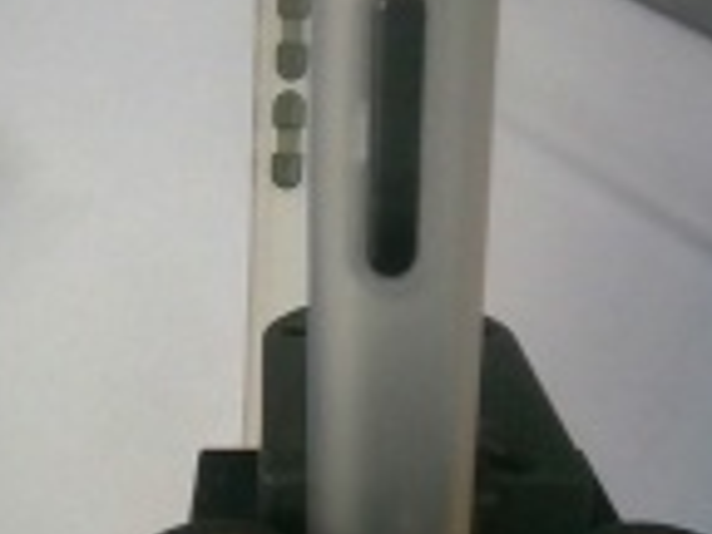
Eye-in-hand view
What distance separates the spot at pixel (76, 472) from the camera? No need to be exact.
10 in
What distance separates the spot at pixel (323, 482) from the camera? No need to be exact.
3 in
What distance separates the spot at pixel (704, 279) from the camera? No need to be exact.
9 in
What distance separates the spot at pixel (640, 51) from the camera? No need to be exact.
10 in
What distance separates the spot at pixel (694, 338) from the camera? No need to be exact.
9 in
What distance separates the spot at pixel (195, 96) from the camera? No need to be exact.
12 in
